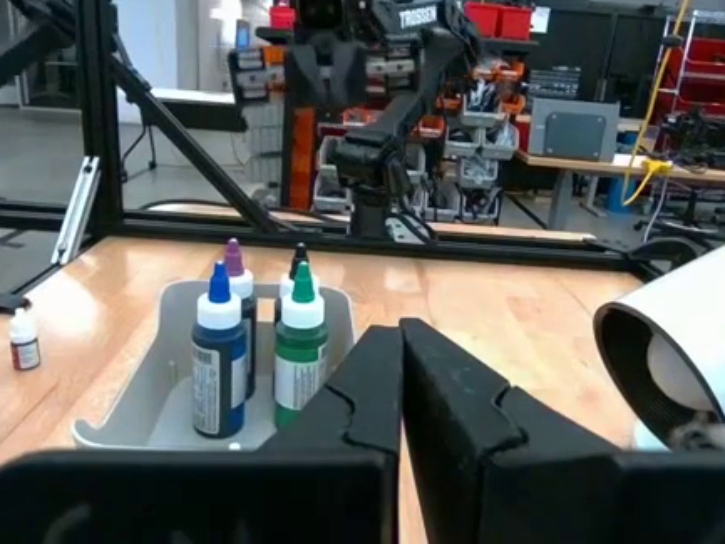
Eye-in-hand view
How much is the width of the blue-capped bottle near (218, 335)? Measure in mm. about 32 mm
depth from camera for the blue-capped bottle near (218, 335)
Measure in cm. about 33.6 cm
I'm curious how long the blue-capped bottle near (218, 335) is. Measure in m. about 0.119 m
